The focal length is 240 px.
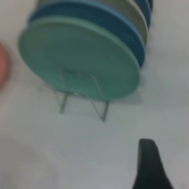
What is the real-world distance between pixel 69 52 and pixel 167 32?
25.8cm

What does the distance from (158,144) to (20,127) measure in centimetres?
25.4

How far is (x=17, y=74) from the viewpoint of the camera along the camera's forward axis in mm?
512

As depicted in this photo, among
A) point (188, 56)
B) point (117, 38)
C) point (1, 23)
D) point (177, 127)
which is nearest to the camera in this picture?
point (117, 38)

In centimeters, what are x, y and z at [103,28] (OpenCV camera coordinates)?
(1.1, -8.4, 30.8)

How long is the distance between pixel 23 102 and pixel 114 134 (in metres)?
0.19

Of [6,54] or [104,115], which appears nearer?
[104,115]

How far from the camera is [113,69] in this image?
0.36 meters

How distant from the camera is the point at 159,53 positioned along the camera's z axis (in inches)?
19.34

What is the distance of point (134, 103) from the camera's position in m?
0.45

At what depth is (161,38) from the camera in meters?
0.51

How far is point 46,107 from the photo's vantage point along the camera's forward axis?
1.538 feet

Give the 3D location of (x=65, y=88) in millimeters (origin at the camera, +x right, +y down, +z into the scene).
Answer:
(-55, -11, 460)

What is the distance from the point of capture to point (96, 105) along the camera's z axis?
1.499 ft

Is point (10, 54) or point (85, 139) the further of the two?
point (10, 54)

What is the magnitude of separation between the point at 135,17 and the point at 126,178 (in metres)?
0.26

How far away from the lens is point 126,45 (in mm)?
320

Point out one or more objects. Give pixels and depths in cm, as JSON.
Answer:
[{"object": "rack", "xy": [106, 106], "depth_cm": 45.3}]
